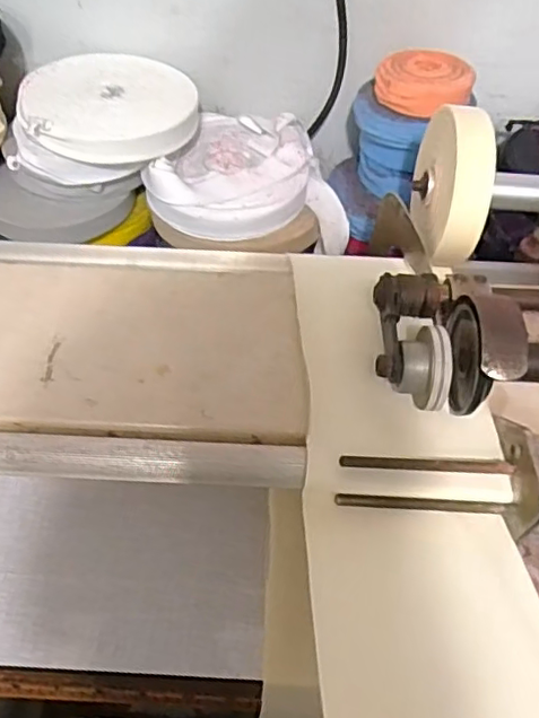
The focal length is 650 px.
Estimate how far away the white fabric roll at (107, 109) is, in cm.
54.1
